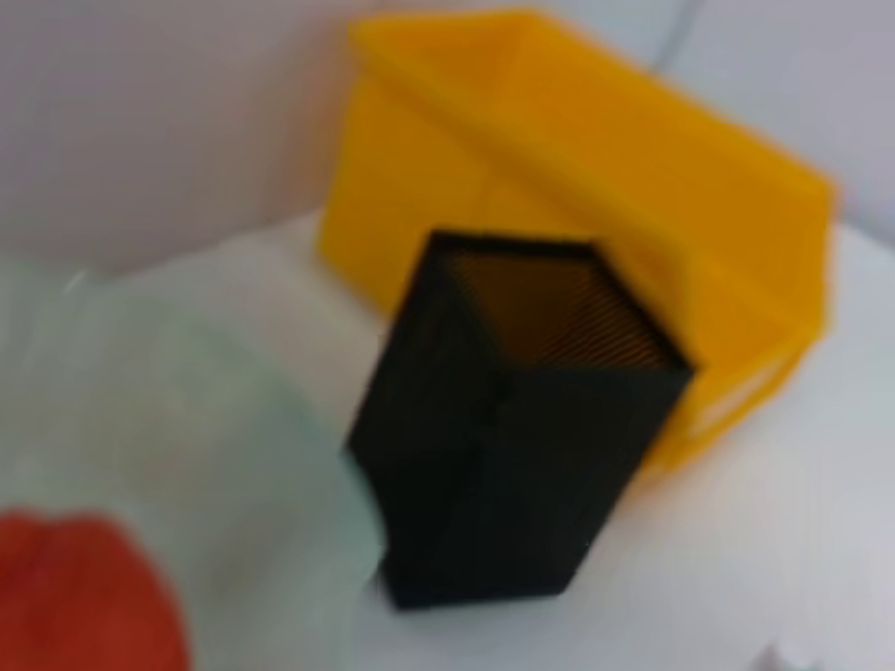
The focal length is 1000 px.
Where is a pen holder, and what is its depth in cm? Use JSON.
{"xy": [526, 386], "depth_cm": 29.6}
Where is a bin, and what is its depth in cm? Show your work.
Location: (716, 259)
Edge pixels: (354, 92), (796, 362)
Span in the image = √((796 - 354)² + (362 - 92)²) = 518 px
Physical span ≈ 24.3 cm
Depth = focal length · physical span / span in the image = 1000 · 24.3 / 518 = 46.9 cm
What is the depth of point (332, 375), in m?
0.47
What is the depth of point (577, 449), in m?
0.32
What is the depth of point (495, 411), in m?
0.30
